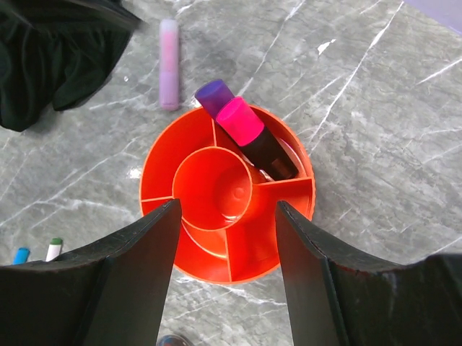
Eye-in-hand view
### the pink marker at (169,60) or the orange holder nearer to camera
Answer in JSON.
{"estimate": "orange holder"}

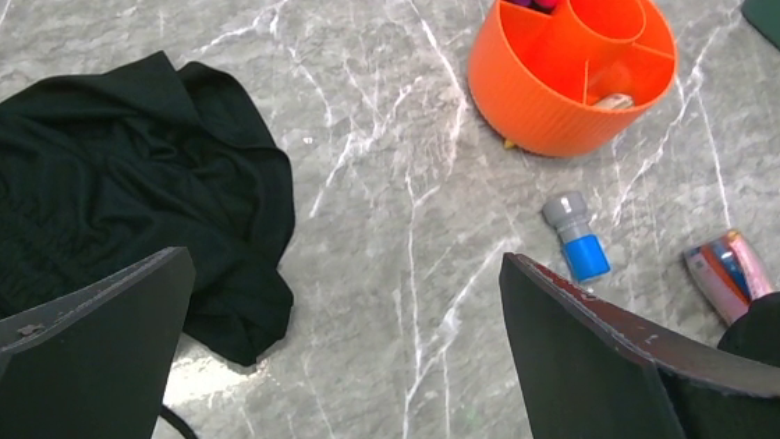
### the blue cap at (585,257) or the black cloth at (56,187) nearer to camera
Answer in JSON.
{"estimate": "black cloth"}

